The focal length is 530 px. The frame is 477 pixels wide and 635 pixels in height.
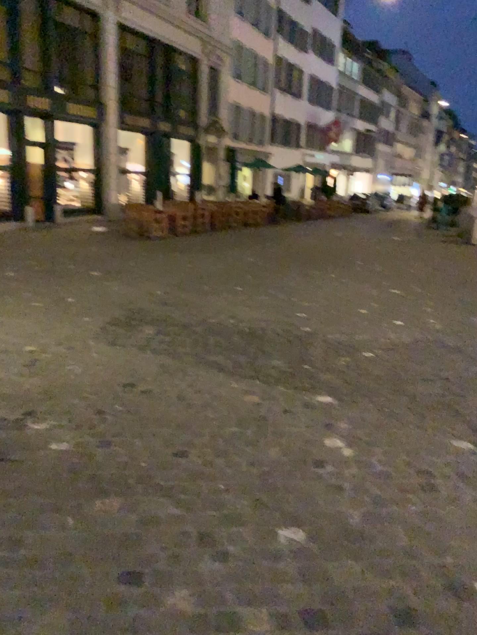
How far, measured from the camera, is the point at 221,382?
3473mm

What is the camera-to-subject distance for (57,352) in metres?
4.02

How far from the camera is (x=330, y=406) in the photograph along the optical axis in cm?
312

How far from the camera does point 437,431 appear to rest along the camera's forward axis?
2.83m

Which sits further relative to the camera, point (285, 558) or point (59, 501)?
point (59, 501)

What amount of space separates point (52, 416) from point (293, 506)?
150cm

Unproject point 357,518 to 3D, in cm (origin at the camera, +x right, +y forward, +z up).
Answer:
(48, 209, -83)

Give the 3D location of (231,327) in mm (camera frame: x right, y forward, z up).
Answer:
(-57, 4688, -150)

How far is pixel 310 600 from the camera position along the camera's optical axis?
1.69 m

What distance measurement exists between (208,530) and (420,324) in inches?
132

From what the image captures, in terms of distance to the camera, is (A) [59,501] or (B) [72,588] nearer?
(B) [72,588]

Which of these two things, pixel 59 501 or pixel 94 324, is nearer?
pixel 59 501

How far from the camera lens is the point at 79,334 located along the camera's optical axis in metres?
4.47

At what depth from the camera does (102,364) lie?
3781 millimetres

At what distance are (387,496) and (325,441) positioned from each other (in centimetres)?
51

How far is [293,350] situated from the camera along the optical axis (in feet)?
13.5

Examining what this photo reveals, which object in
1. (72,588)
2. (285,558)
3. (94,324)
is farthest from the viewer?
(94,324)

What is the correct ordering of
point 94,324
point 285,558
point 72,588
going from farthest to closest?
point 94,324 > point 285,558 > point 72,588

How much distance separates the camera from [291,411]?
3.05m

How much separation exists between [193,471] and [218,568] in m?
0.63

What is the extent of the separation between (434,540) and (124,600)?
44.7 inches

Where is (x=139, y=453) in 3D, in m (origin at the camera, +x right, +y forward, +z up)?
(-0.48, 2.56, -0.70)

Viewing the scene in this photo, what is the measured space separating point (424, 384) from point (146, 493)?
2048 mm
